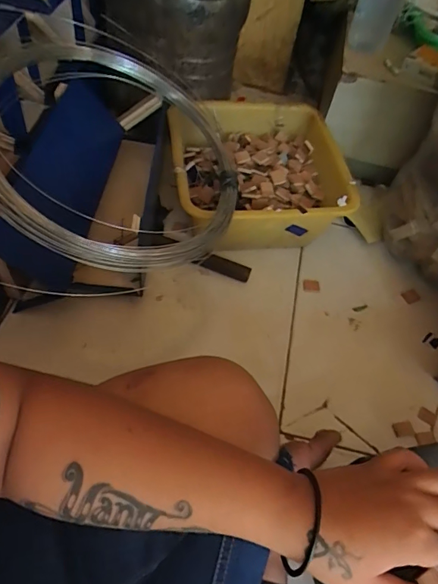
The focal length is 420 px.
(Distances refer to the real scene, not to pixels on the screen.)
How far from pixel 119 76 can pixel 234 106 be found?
21.0 cm

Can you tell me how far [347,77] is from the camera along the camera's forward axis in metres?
0.680

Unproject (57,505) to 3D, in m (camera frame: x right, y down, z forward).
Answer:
(-0.101, 0.133, 0.259)

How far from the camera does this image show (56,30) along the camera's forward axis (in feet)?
1.984

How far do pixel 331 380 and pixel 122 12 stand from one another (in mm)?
633

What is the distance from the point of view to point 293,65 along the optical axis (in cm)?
108.4

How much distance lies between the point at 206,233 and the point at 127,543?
1.103 feet

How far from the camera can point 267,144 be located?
2.330ft

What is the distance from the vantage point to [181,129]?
697 millimetres

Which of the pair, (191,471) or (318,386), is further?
(318,386)

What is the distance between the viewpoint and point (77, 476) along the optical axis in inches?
10.16

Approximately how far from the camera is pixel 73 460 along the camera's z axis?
10.17 inches

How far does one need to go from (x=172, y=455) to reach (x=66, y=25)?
0.622m

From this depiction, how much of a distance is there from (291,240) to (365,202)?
19.6 cm

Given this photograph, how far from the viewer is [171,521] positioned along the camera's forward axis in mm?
264

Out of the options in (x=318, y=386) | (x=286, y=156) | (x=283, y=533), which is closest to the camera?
(x=283, y=533)

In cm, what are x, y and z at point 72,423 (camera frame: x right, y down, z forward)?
(-9.3, 8.4, 26.4)

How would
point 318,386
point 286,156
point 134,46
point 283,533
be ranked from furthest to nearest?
point 286,156 → point 134,46 → point 318,386 → point 283,533

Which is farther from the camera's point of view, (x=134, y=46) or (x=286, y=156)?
(x=286, y=156)

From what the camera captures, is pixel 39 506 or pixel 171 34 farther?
pixel 171 34

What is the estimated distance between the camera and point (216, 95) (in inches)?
29.10

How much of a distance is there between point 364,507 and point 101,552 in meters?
0.187

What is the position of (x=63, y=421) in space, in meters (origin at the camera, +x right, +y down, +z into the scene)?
(-0.099, 0.082, 0.263)
